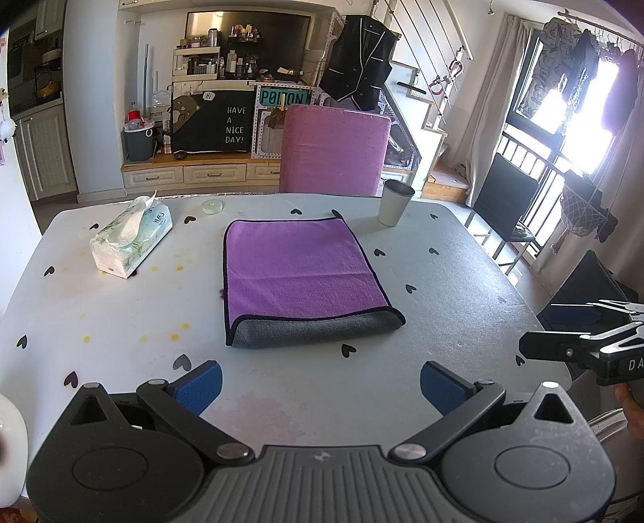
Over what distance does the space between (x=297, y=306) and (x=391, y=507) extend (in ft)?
1.510

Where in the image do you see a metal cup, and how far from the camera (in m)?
[395,202], 0.688 m

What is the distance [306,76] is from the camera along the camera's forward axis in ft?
6.019

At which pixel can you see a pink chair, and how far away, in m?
(334,149), 1.869 m

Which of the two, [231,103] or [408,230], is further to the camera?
[231,103]

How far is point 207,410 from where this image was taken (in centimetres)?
35.5

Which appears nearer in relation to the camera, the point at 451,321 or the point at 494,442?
the point at 494,442

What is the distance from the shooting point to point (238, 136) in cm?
191.3

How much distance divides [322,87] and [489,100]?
1811 mm

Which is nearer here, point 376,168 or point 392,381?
point 392,381

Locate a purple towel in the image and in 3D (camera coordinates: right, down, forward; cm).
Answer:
[300,270], at (-3.9, -4.4, 56.5)

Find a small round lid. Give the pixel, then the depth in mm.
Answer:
[212,206], 648 mm

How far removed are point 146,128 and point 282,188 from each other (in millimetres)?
1132

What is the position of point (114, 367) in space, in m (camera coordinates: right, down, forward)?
(-0.304, 0.109, 0.358)

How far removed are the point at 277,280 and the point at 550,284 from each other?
8.370 ft

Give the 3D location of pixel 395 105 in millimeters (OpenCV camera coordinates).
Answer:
(566, -1427, 1909)

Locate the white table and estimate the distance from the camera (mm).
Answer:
[121, 306], 432 mm

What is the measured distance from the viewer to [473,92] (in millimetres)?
2267

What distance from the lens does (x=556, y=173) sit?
1.924 meters

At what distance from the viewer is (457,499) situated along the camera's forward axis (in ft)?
0.145

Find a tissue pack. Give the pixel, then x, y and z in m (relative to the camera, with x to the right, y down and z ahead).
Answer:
[131, 239], at (-0.343, -0.097, 0.460)

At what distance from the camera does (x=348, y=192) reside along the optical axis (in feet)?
7.008

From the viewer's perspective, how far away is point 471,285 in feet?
2.099
